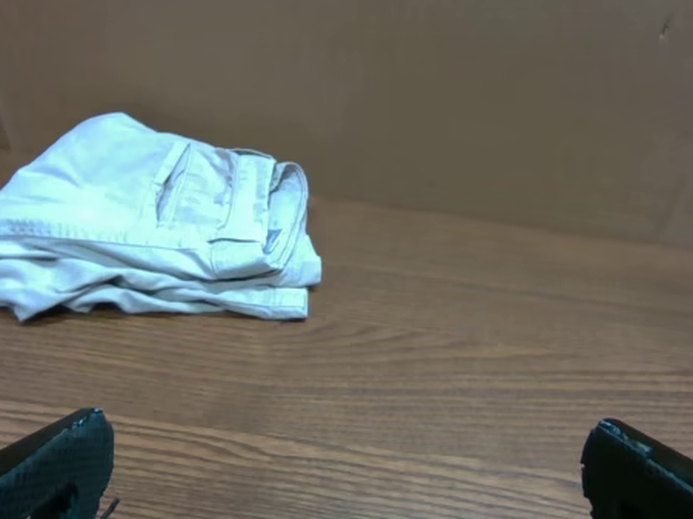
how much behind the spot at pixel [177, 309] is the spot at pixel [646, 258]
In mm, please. 202
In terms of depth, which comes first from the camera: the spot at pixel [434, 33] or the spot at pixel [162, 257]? spot at pixel [162, 257]
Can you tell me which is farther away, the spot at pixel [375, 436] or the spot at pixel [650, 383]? spot at pixel [650, 383]
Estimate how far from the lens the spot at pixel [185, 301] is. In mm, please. 382
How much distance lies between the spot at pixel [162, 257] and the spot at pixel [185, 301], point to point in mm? 38
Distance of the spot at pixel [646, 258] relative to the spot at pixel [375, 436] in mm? 447
